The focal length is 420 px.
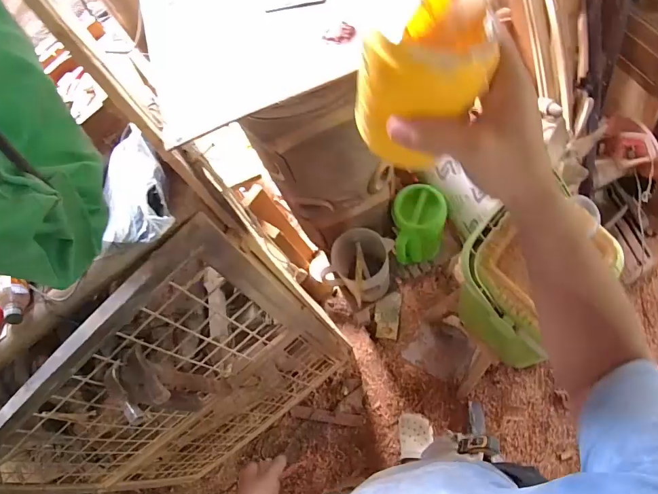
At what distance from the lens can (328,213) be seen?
905mm

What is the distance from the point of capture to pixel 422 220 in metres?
0.986

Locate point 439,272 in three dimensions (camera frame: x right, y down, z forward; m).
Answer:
(0.414, 0.094, 1.526)

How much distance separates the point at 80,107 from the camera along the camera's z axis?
65.9 cm

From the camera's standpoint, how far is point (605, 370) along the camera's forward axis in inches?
13.31

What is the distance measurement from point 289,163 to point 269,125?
0.092 metres

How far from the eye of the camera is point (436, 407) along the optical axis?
1351 millimetres

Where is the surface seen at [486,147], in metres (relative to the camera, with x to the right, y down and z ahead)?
(0.106, -0.065, 0.259)

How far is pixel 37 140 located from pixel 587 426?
0.480 meters

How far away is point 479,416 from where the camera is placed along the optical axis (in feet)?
4.289

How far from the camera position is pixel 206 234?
51.8 centimetres

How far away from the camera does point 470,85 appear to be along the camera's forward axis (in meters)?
0.235

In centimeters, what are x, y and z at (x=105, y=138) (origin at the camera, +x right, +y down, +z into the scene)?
(-35.8, -17.7, 59.0)

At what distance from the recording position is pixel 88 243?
0.947 ft
